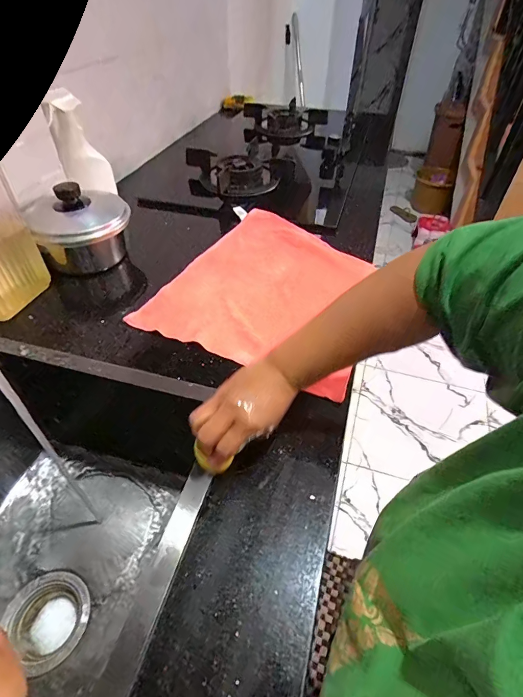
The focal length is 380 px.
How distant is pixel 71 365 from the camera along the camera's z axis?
50.1 cm

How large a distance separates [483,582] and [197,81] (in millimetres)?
1559

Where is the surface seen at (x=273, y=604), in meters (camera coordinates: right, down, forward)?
(0.010, 0.216, 0.321)

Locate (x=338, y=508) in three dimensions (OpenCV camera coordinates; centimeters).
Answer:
(25.4, 52.5, 125.0)

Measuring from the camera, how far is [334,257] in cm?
67.7

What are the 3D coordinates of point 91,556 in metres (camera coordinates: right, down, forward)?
(-0.239, 0.293, 0.536)

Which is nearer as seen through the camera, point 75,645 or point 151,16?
point 75,645

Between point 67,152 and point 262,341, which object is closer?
point 262,341

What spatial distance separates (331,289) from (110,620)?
548 millimetres

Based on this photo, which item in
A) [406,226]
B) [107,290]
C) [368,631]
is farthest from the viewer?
[406,226]

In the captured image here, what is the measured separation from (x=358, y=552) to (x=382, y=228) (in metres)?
2.05

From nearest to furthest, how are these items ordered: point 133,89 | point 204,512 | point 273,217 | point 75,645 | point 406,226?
point 204,512 → point 75,645 → point 273,217 → point 133,89 → point 406,226

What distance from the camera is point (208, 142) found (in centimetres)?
116.7

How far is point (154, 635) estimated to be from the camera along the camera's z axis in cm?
30.3

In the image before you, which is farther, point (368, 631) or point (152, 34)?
point (152, 34)

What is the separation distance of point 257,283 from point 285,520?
0.39 metres

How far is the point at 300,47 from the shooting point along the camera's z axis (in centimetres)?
198.4

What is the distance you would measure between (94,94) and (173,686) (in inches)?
49.54

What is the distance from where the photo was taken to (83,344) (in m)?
0.54

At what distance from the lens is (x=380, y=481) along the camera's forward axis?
1.33 metres

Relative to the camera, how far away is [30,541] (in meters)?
0.55

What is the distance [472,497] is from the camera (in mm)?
232

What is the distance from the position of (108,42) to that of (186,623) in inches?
58.08
